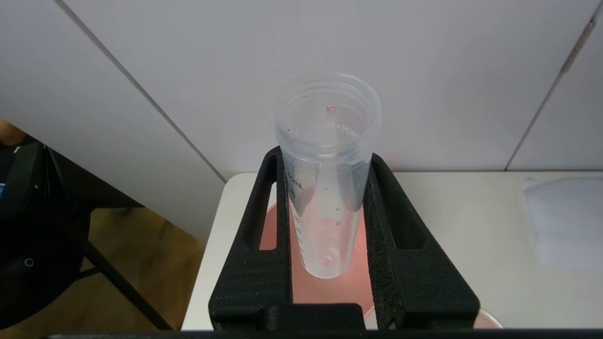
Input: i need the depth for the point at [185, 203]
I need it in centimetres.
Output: 70.9
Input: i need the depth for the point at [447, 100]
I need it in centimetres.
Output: 29.0
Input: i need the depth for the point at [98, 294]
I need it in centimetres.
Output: 129.7
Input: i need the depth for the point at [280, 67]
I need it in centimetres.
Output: 28.1
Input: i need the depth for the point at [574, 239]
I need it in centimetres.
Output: 31.7
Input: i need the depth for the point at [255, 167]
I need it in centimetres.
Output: 45.5
